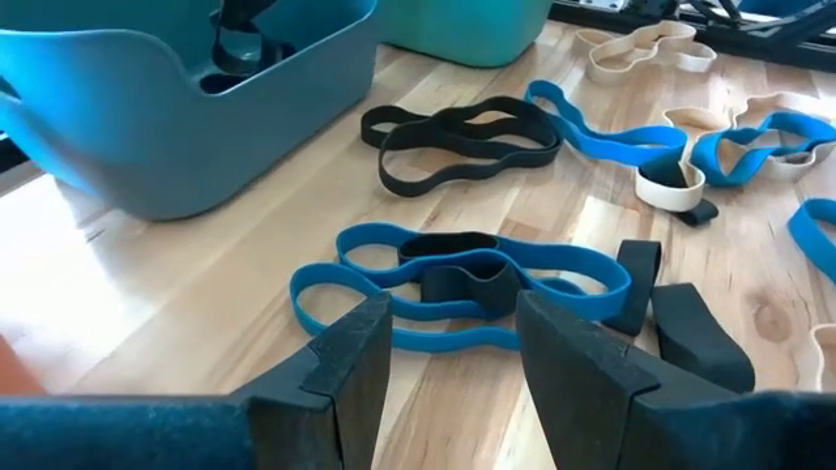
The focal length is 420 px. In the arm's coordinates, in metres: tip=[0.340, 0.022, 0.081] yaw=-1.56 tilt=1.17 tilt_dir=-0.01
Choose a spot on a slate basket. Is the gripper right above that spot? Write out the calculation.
Slate basket: at (161, 145)
Where the gripper would land: (437, 448)
Error right in the picture ≈ -0.140 m
Error up in the picture ≈ 0.119 m
Picture right, in the arm's axes = (cos(yaw), sin(yaw)) = (cos(-1.56), sin(-1.56)) = (0.011, -1.000)
Picture up, in the arm's axes = (-sin(yaw), cos(yaw)) = (1.000, 0.011)
Move = error right × picture right + error up × picture up = -0.140 × (0.011, -1.000) + 0.119 × (1.000, 0.011) = (0.117, 0.141) m
New position = tip + move = (0.340, 0.022) + (0.117, 0.141) = (0.457, 0.163) m
Distance to move = √(0.117² + 0.141²) = 0.183 m
Lined up (within 0.02 m)? 0.183 ≥ 0.02, so no
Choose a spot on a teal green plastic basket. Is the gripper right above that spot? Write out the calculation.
Teal green plastic basket: at (477, 33)
Where the gripper would land: (437, 448)
Error right in the picture ≈ 0.045 m
Error up in the picture ≈ 0.358 m
Picture right, in the arm's axes = (cos(yaw), sin(yaw)) = (cos(-1.56), sin(-1.56)) = (0.011, -1.000)
Picture up, in the arm's axes = (-sin(yaw), cos(yaw)) = (1.000, 0.011)
Move = error right × picture right + error up × picture up = 0.045 × (0.011, -1.000) + 0.358 × (1.000, 0.011) = (0.358, -0.041) m
New position = tip + move = (0.340, 0.022) + (0.358, -0.041) = (0.698, -0.019) m
Distance to move = √(0.358² + (-0.041)²) = 0.360 m
Lined up (within 0.02 m)? 0.360 ≥ 0.02, so no
